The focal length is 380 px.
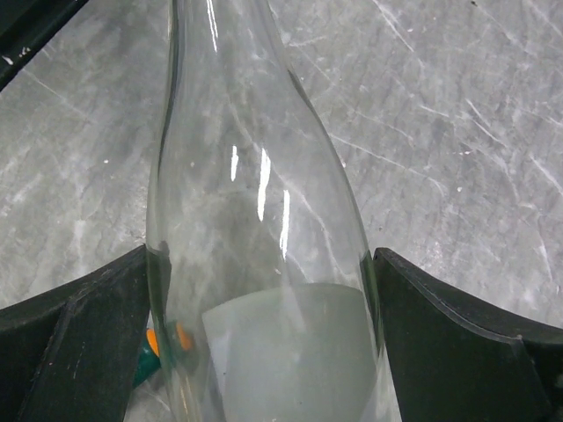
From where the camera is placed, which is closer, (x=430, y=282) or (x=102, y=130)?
(x=430, y=282)

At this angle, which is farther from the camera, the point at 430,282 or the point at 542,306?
the point at 542,306

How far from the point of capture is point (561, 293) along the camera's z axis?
23.2cm

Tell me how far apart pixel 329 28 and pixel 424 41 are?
2.68 inches

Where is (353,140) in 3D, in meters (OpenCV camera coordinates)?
(0.046, -0.045, 0.244)

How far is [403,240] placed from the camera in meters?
0.231

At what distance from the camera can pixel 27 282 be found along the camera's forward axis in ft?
0.675

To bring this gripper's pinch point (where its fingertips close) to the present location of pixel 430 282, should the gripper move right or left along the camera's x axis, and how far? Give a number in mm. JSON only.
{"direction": "right", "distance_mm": 47}

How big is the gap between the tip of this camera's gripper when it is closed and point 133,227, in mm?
105

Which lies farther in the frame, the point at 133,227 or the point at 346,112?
the point at 346,112

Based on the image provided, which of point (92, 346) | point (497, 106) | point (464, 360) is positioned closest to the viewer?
point (464, 360)

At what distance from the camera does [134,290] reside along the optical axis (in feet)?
0.405

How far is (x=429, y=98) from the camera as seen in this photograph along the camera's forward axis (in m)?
0.256

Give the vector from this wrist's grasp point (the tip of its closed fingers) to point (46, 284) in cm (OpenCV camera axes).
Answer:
(-12.2, 2.2, 5.7)

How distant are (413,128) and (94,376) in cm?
22.4

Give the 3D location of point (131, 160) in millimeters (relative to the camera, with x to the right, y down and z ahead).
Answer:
(-90, -30, 228)

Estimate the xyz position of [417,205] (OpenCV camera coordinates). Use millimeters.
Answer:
(84, -4, 237)

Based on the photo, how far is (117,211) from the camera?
0.720ft

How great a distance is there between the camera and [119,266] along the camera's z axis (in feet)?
0.385

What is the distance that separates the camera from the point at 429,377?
91 mm

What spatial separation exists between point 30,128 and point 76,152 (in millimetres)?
33

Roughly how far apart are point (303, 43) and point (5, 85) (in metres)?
0.193

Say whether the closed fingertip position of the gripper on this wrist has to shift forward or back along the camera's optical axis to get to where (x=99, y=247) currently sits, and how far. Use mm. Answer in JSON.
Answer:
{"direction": "forward", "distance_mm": 64}

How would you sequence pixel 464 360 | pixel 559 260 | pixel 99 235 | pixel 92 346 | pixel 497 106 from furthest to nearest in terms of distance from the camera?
pixel 497 106 → pixel 559 260 → pixel 99 235 → pixel 92 346 → pixel 464 360

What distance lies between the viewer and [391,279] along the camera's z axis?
0.121m

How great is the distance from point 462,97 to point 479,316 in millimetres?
222

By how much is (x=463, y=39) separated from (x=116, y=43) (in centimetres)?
23.9
